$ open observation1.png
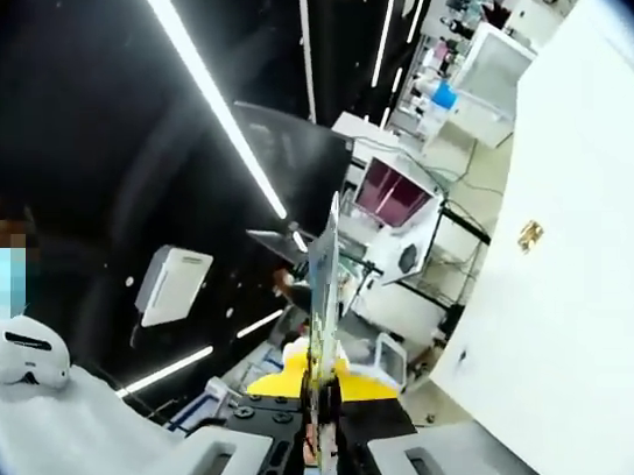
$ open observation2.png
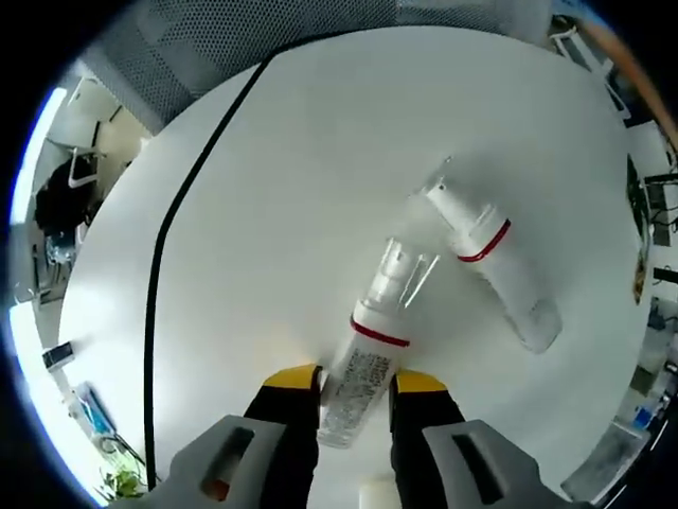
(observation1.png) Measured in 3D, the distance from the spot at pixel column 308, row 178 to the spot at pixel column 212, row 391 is 16.7 feet.
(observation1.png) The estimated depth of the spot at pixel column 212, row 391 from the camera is 13.3 feet.
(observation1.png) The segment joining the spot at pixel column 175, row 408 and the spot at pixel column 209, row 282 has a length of 9.8 feet.
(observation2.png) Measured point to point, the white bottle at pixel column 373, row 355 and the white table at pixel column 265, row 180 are 0.3 feet apart.
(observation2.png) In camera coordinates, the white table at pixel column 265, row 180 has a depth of 0.4 feet.
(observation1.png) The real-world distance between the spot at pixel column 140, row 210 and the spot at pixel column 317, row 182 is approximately 6.1 feet.
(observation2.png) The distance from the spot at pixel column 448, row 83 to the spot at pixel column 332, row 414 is 0.7 feet.
